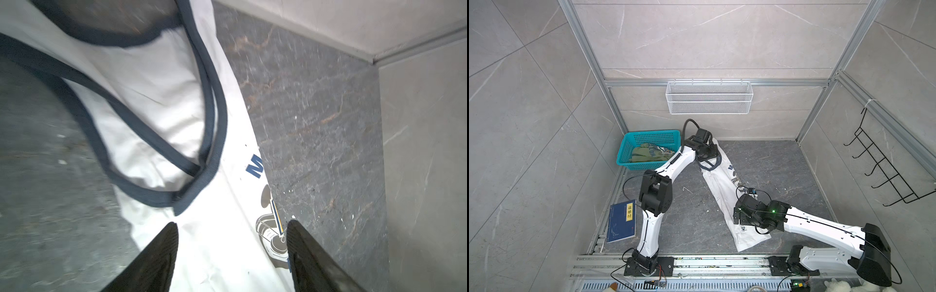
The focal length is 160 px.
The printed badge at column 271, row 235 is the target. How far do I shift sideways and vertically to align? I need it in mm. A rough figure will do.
68 mm to the right; 175 mm down.
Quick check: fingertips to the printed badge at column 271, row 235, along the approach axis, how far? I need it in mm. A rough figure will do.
121 mm.
